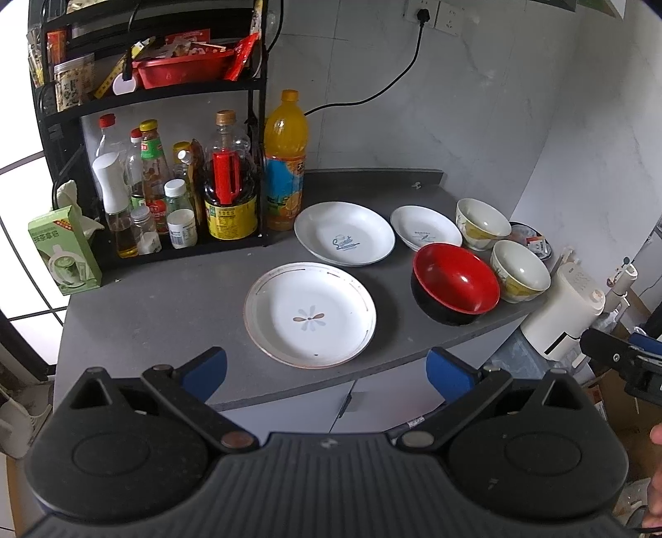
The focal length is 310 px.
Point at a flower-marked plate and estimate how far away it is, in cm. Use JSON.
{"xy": [309, 314], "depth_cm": 49.2}
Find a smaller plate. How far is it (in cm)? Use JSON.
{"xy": [346, 234], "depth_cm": 65.7}
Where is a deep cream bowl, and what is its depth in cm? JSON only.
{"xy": [520, 271], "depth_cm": 61.4}
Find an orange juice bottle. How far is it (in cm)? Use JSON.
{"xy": [286, 131], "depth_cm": 49.1}
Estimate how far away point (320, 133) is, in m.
0.694
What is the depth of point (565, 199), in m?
0.954
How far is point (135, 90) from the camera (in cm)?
36.9
